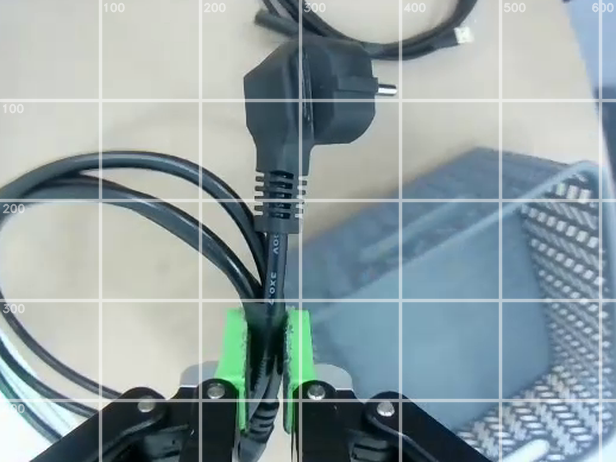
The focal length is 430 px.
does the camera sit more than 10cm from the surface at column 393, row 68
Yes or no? yes
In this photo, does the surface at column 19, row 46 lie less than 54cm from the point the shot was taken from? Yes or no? yes
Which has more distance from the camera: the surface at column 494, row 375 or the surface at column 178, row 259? surface at column 494, row 375
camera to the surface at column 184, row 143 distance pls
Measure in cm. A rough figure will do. 30
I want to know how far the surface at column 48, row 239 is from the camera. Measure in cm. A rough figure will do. 31
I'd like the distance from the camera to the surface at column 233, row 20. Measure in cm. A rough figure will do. 28
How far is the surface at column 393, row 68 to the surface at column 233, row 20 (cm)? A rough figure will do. 12
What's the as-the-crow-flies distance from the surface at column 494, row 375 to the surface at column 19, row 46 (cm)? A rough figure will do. 53
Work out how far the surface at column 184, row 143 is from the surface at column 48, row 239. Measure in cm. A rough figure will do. 14
